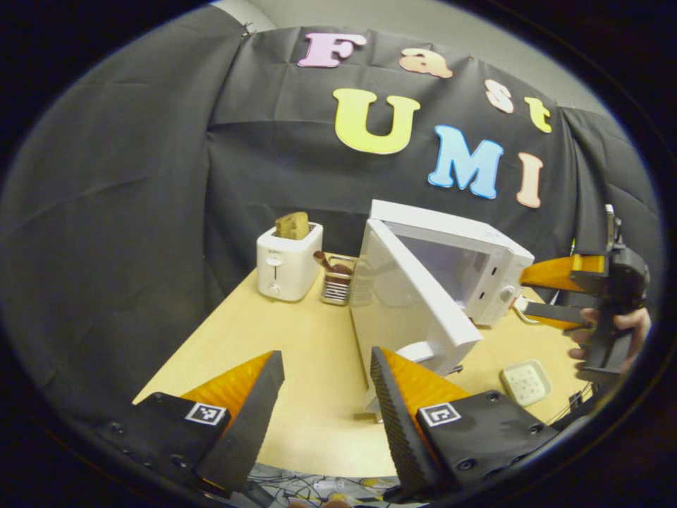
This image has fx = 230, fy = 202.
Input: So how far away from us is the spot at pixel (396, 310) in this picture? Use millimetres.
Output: 277 mm
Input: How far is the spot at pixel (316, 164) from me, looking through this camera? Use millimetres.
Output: 789 mm
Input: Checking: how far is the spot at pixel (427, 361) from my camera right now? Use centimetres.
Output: 18.4 cm
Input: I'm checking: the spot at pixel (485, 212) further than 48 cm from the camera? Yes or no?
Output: yes
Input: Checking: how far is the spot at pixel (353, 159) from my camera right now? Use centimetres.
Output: 79.2 cm
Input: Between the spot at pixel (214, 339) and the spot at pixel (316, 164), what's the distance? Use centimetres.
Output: 73.6 cm
